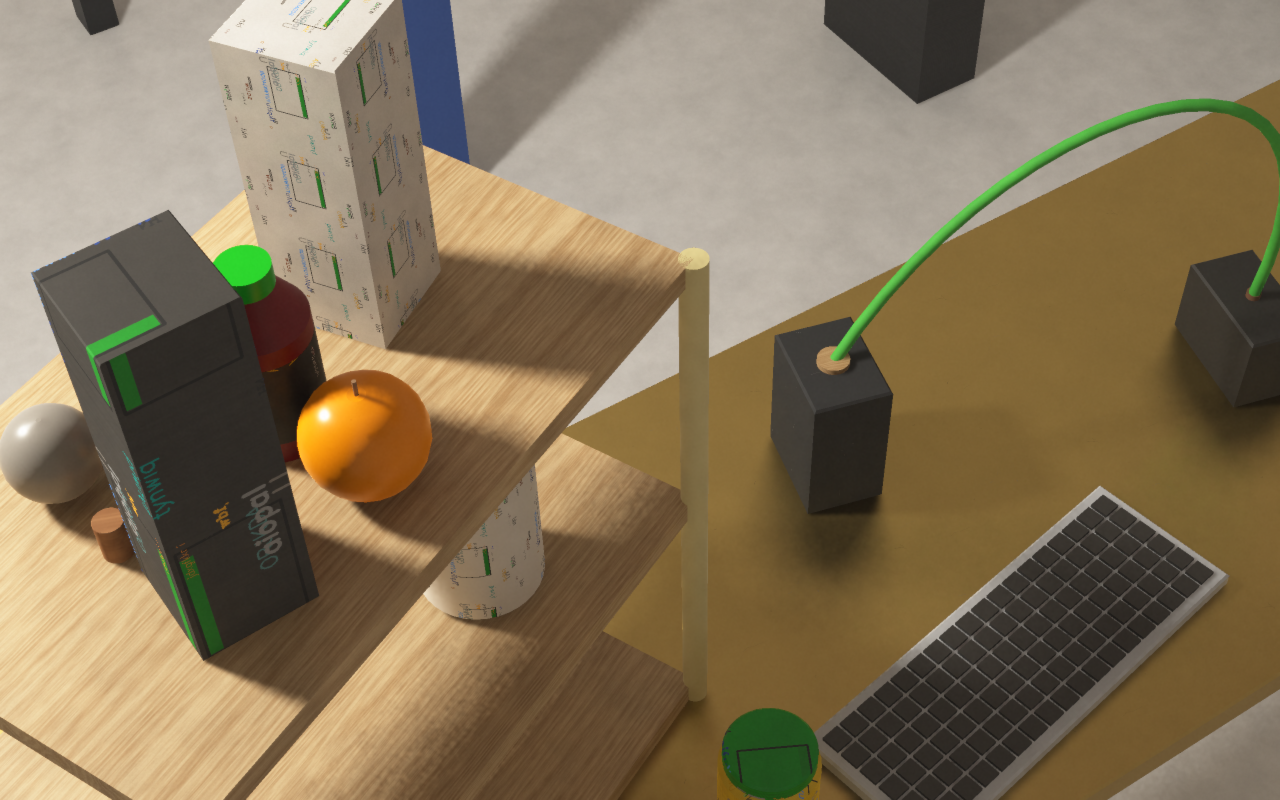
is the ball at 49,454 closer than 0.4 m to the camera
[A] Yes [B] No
B
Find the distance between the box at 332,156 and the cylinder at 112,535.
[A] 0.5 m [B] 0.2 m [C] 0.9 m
B
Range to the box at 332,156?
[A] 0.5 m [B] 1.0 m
B
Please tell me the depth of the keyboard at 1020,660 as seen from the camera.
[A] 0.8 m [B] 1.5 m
B
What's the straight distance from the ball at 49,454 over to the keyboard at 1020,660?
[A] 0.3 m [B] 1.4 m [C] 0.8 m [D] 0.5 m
C
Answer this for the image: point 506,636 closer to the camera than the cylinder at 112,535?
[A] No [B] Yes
A
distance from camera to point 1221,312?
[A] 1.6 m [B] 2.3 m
A
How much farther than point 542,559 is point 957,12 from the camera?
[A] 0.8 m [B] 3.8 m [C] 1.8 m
C
